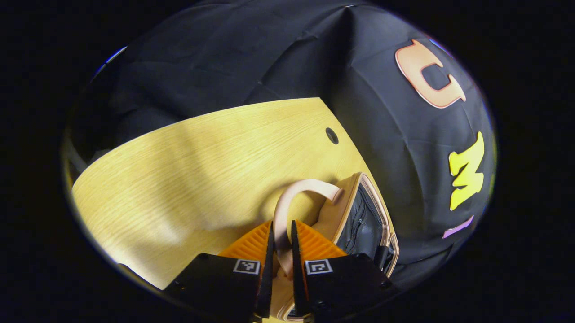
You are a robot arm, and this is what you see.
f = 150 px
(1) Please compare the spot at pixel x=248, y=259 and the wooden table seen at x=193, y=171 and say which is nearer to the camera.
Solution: The spot at pixel x=248, y=259 is closer.
